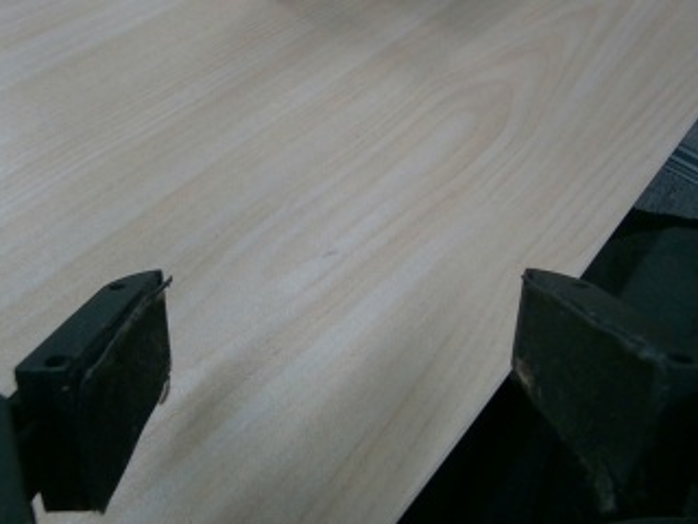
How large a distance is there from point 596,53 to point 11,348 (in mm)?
244

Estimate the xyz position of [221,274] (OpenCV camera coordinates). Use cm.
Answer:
(-3.7, 0.3, 13.5)

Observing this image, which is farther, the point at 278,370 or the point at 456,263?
the point at 456,263

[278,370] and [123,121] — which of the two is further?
[123,121]

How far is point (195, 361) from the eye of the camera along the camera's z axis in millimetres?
120

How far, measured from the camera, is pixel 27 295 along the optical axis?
0.12 metres

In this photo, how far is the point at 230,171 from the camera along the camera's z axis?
0.15m

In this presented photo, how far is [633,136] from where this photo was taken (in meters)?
0.19

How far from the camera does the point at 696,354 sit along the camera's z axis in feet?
0.22

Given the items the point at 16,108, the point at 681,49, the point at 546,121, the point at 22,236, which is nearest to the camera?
the point at 22,236

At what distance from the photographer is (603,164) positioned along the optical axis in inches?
6.99

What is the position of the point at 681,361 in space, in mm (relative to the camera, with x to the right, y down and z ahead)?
(43, 13, 65)

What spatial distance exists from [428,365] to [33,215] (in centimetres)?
12.5

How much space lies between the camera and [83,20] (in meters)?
0.19

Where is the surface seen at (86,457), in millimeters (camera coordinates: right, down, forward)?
(-37, 28, 64)

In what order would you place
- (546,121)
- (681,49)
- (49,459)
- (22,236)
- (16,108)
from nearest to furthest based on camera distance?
(49,459) → (22,236) → (16,108) → (546,121) → (681,49)

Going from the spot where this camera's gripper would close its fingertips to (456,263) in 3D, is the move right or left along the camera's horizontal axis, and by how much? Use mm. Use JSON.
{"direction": "right", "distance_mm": 33}

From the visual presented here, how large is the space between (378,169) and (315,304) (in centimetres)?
5.6

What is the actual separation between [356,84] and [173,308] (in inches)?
4.43

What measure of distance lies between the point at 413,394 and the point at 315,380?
2.6cm

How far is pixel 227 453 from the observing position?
110 millimetres

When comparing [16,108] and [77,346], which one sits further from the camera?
[16,108]

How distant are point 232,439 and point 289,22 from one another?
0.557 feet

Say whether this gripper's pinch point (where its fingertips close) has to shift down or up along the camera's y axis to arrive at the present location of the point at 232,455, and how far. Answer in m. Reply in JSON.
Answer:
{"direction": "down", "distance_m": 0.038}

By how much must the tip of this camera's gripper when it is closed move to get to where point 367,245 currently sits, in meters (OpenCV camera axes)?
(0.006, -0.013, 0.033)

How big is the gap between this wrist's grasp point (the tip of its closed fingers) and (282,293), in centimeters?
2.7

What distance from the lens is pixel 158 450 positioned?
10.8 cm
